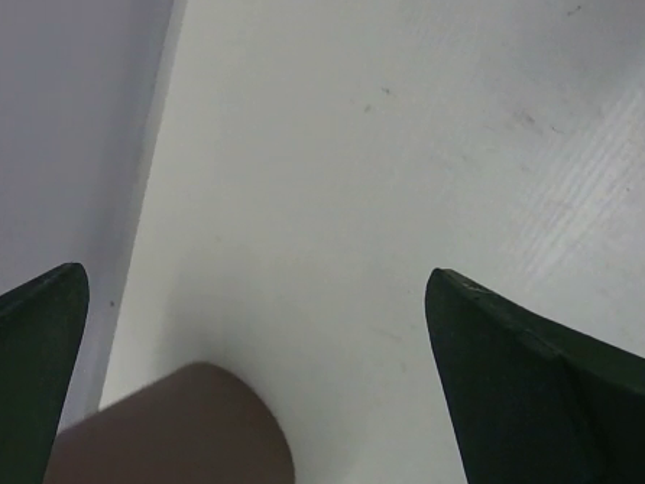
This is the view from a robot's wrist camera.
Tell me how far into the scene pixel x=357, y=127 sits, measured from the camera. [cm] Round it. 35 centimeters
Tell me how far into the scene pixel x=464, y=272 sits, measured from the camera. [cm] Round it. 34 centimeters
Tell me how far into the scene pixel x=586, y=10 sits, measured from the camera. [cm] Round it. 26 centimeters
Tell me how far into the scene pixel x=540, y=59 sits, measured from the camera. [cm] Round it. 28 centimeters
